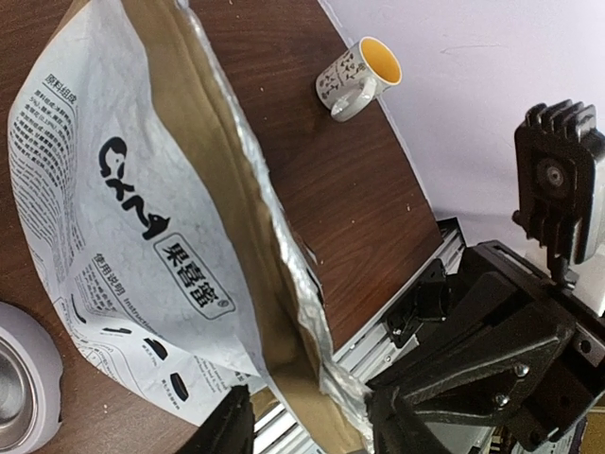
Along the gripper's pointing direction, how far is the fingertip plane from the white mug, in millimetres? Format: JSON
Answer:
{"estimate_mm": 397}
Relative to the gripper's current aim, how far over and up or down is the white mug, in millimetres? Format: JSON Count right and down as positive.
Answer:
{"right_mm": 76, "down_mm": -136}
